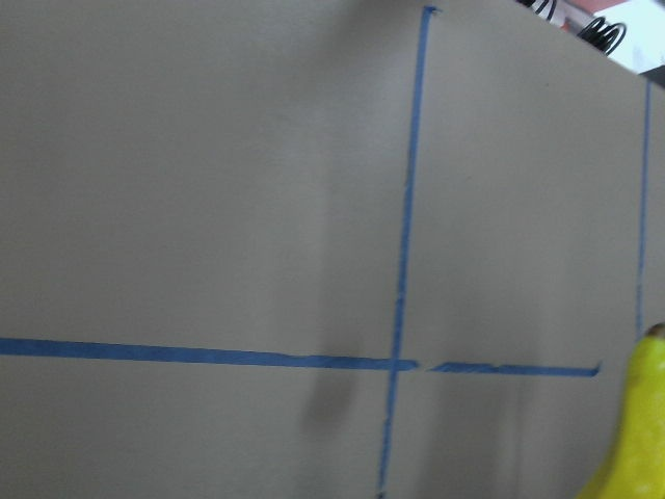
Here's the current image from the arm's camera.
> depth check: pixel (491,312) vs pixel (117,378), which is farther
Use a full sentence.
Of the pair pixel (491,312) and pixel (117,378), the one farther out is pixel (491,312).
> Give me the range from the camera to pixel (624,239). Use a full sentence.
Along the camera's viewing axis, pixel (624,239) is 62.4cm out.
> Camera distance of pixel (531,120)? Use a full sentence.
Pixel (531,120) is at a depth of 54.2cm.
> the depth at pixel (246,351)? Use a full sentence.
Pixel (246,351) appears at a camera distance of 36.1cm.
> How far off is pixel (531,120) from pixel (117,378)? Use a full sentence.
The distance separating pixel (117,378) and pixel (531,120) is roughly 48.6cm.
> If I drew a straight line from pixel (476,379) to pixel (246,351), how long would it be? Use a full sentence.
The segment joining pixel (476,379) and pixel (246,351) has a length of 24.3cm.
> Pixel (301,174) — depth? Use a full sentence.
From the lens, pixel (301,174) is about 39.2cm away.
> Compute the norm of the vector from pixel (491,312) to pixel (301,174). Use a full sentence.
The distance of pixel (491,312) from pixel (301,174) is about 24.8cm.
